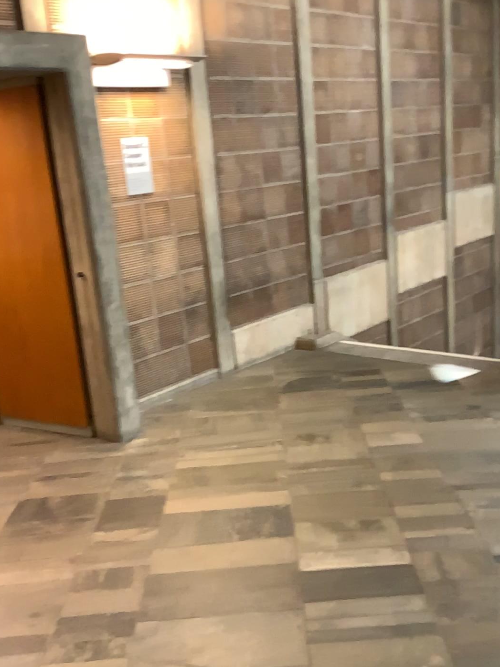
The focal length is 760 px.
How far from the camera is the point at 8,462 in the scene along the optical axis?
4290 millimetres

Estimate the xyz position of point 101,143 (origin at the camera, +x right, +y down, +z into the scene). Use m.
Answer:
(-0.90, -1.16, 4.61)

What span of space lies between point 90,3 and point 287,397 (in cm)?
266

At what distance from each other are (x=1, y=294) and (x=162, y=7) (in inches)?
81.9

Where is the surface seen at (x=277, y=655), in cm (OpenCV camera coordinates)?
(9, 105, 246)

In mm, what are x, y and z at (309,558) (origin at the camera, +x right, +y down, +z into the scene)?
(238, 903, 3017)

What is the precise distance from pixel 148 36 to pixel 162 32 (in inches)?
4.8

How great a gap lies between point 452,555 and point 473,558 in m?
0.08

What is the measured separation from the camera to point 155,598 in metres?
2.83

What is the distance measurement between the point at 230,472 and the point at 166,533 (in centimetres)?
65

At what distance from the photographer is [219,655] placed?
2486mm

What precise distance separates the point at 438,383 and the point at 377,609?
249 cm

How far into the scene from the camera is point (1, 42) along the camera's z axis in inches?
147

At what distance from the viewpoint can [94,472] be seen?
4.04m

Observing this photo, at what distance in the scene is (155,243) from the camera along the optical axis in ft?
16.3

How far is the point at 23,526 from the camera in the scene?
11.5ft

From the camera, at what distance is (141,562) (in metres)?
3.10

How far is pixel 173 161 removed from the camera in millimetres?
4936
